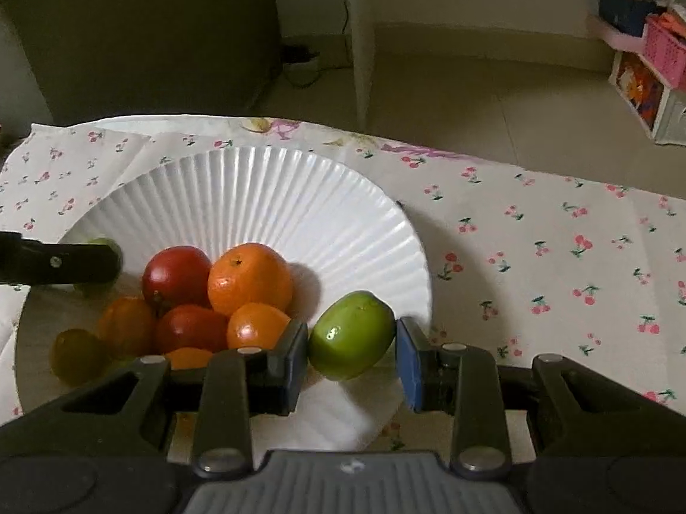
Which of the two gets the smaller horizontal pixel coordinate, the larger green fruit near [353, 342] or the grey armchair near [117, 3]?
the grey armchair
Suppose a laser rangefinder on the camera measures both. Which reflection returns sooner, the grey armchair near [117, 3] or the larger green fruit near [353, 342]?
the larger green fruit
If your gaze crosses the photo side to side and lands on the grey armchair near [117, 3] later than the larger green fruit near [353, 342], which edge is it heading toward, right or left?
left
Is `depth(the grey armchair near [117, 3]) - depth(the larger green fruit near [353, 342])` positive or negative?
positive
